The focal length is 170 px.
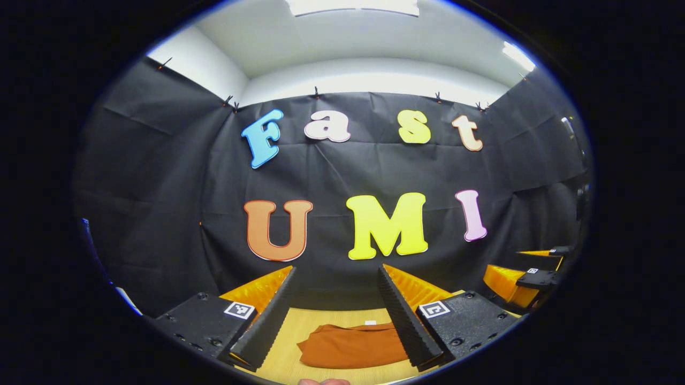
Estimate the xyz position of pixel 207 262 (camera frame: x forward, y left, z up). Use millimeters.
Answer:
(298, 333, -187)

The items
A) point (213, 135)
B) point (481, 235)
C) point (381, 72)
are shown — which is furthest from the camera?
point (381, 72)

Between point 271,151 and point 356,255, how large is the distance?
0.295 m

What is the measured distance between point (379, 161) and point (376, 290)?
29.6 centimetres

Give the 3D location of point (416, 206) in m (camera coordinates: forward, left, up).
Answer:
(0.305, -0.143, -0.022)

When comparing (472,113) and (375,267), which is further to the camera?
(472,113)

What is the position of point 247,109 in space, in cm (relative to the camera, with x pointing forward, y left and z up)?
(36.8, 26.2, 27.6)

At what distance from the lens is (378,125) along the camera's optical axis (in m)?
0.348

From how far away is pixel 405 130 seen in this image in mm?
344

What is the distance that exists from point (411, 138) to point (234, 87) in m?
0.678

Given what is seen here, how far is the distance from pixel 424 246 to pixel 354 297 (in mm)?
182

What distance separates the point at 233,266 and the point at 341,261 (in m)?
0.242

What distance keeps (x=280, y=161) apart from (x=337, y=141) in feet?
0.419

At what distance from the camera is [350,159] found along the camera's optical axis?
33.2 centimetres

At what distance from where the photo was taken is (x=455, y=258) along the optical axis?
11.54 inches

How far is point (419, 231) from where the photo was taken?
0.966 ft

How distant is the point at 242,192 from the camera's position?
320mm

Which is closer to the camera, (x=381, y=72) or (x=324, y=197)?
(x=324, y=197)

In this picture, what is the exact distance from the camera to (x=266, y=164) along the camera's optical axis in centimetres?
33.1

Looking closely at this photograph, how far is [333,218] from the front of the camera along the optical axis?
30.6 centimetres

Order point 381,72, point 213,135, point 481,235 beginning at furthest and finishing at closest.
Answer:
point 381,72 → point 213,135 → point 481,235

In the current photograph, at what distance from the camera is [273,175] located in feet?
1.065

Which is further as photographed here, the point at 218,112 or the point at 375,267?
the point at 218,112
